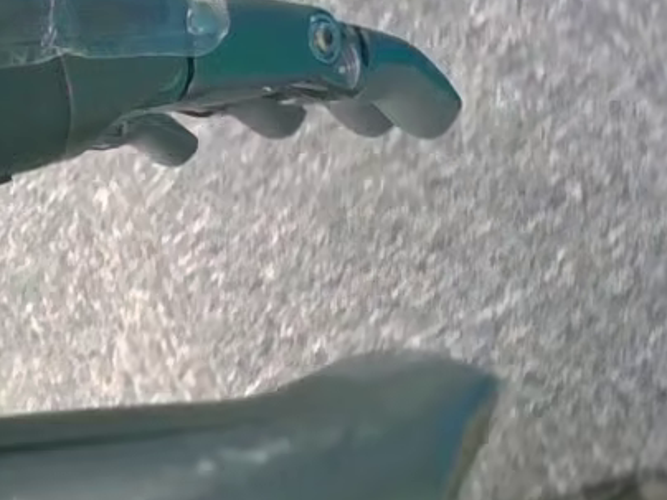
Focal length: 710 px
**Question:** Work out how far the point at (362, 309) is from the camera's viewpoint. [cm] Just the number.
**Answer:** 49.6

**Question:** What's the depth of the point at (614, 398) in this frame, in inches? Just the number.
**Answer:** 15.9

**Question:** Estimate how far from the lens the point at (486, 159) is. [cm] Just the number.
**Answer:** 46.5

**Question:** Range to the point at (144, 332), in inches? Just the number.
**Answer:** 23.6

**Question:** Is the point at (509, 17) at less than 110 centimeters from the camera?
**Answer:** yes

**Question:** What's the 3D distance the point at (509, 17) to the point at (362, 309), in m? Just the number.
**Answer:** 0.214

